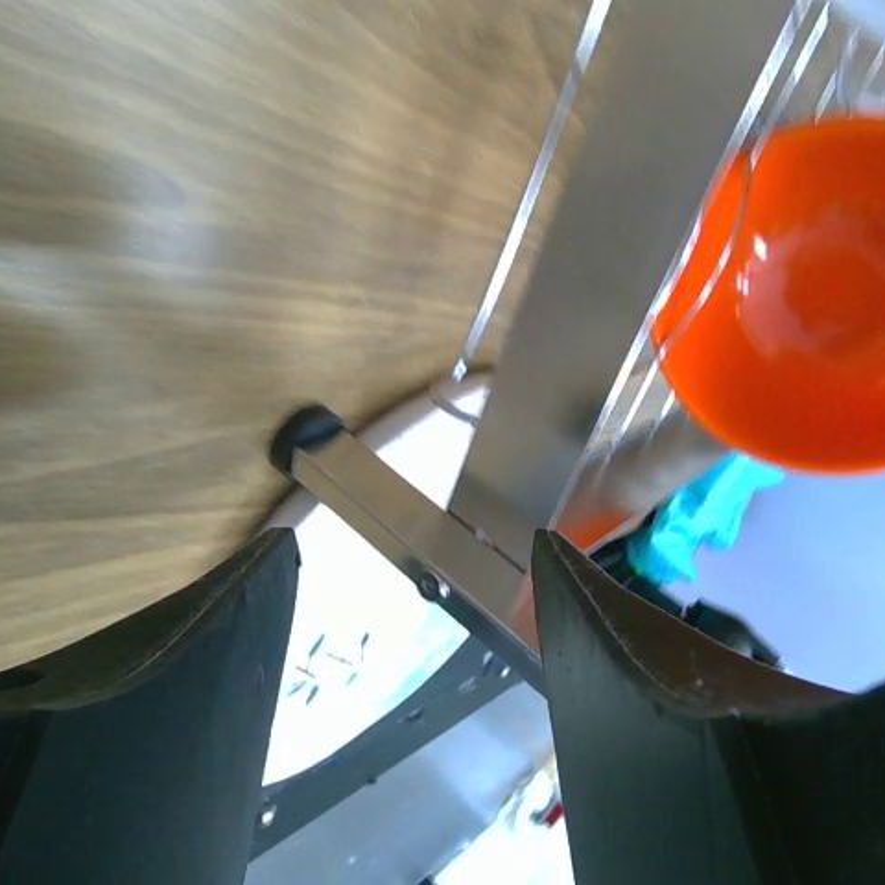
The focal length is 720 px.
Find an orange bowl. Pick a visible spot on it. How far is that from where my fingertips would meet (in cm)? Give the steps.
Where the fingertips would meet: at (412, 542), depth: about 14.9 cm
Orange bowl: at (858, 336), depth: about 23.7 cm
Ahead = object depth - fingertip depth = 23.7 - 14.9 = 8.8 cm
Right of the fingertips: about 14.3 cm
Down from the fingertips: about -5.7 cm
Straight-line distance = sqrt(ahead^2 + right^2 + down^2) = sqrt(8.8^2 + 14.3^2 + (-5.7)^2) = 17.7 cm
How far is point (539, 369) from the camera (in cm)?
16.5
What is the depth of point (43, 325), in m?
0.136
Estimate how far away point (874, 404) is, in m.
0.234
